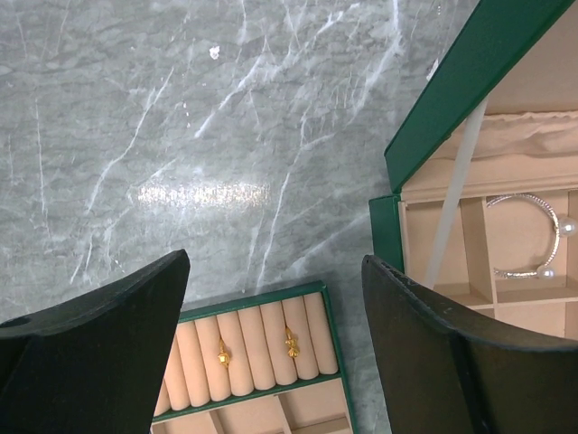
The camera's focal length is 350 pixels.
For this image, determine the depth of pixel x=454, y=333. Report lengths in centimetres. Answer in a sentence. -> The camera is separated from pixel x=454, y=333 by 6.9 centimeters.
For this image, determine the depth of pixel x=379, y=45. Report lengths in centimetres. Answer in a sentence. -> The camera is separated from pixel x=379, y=45 by 28.3 centimeters.
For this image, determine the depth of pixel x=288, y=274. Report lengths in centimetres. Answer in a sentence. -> The camera is separated from pixel x=288, y=274 by 27.9 centimeters.
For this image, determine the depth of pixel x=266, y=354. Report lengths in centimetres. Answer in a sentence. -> The camera is separated from pixel x=266, y=354 by 25.8 centimeters.
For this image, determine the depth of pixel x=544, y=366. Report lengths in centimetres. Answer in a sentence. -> The camera is separated from pixel x=544, y=366 by 4.6 centimeters.
